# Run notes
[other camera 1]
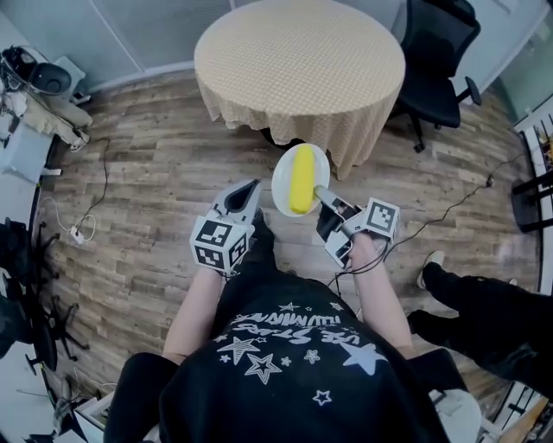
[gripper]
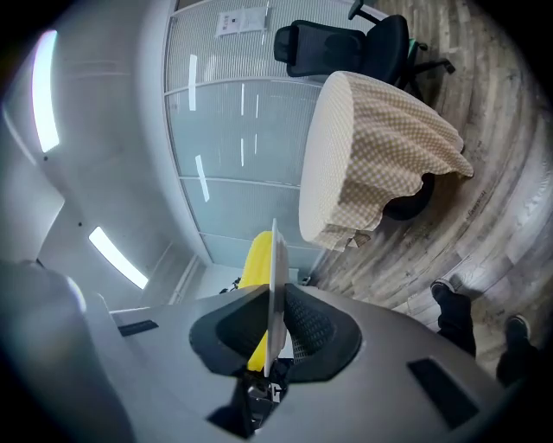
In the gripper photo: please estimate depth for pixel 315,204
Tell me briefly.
0.62 metres, roughly.
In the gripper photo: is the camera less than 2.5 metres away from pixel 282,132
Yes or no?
Yes
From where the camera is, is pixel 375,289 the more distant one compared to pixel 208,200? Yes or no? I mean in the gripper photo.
No
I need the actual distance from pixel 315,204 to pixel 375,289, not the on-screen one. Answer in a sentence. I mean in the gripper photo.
I get 0.94 metres.
